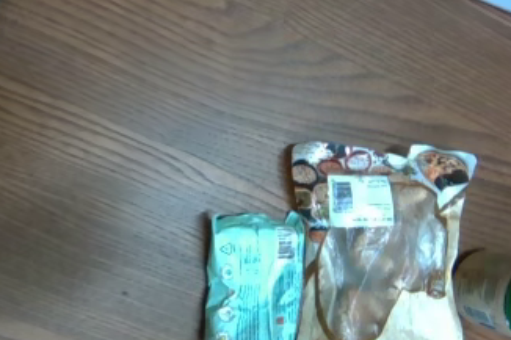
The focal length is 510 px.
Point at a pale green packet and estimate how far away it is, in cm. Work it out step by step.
Pixel: (257, 242)
Edge pixels: (209, 291), (300, 295)
Size in pixels = √((300 − 209)² + (295 − 291)²) = 91 px
Actual size ≈ 6.9 cm
Depth = focal length × actual size ÷ size in pixels = 510 × 6.9 ÷ 91 = 38.7 cm
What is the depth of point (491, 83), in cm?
44.1
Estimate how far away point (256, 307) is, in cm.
38.0
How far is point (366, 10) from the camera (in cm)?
41.4
